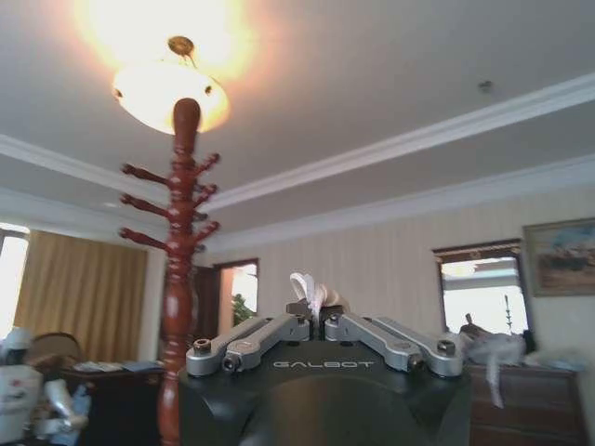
The distance between the camera and point column 535, row 107 comes out to 7.9 ft.
Measured point to point, point column 231, row 61 and point column 310, row 85 are 1.7 ft apart.
In the real scene, point column 535, row 107 and point column 434, row 137 are separated by 2.2 ft, point to point.
Of point column 231, row 61 and point column 434, row 137, the camera is farther from point column 434, row 137.
The distance separating point column 457, row 79 and point column 24, row 316 is roughly 16.5 ft.
Judging by eye, point column 113, row 296 is 16.4 ft from the camera.
Between point column 310, row 85 and point column 24, row 316, the greater distance from the camera belongs to point column 24, row 316.
The z-distance from the camera to point column 457, row 79 is 7.4 ft.
